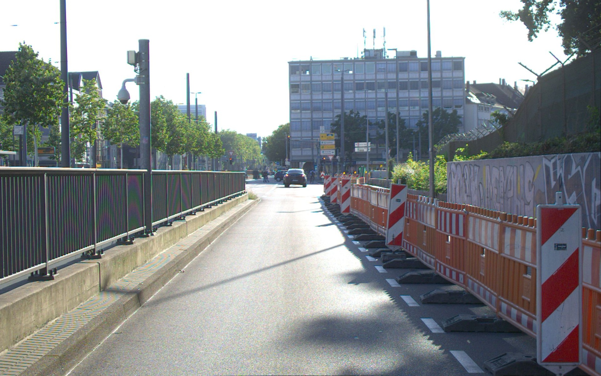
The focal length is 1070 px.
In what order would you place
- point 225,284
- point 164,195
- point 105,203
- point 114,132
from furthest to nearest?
point 114,132 > point 164,195 > point 225,284 > point 105,203

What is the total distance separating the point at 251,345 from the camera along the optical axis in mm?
9189

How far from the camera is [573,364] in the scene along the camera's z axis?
6.95 meters

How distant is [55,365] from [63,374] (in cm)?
11

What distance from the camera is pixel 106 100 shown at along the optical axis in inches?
1851

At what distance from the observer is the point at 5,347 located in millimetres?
7592

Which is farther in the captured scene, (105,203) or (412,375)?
(105,203)

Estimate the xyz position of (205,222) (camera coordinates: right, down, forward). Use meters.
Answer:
(-2.04, 0.84, 23.52)

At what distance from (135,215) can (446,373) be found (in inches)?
297

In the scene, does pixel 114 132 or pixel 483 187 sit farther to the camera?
pixel 114 132

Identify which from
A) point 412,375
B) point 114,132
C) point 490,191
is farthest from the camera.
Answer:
point 114,132

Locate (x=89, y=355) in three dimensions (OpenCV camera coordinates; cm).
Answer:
(-165, 134, 847)

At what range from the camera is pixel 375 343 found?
375 inches

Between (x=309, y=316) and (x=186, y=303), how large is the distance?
5.74 feet

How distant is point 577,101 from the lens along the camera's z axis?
24.6 metres

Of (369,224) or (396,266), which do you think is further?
(369,224)

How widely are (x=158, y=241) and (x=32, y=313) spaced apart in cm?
746

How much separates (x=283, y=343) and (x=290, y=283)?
4941 millimetres

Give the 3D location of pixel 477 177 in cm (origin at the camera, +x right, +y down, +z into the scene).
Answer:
(469, -17, 2814)

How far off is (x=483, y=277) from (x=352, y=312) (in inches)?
60.0

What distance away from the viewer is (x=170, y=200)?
1903cm

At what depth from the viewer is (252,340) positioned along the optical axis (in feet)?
31.1

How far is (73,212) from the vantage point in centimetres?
1082
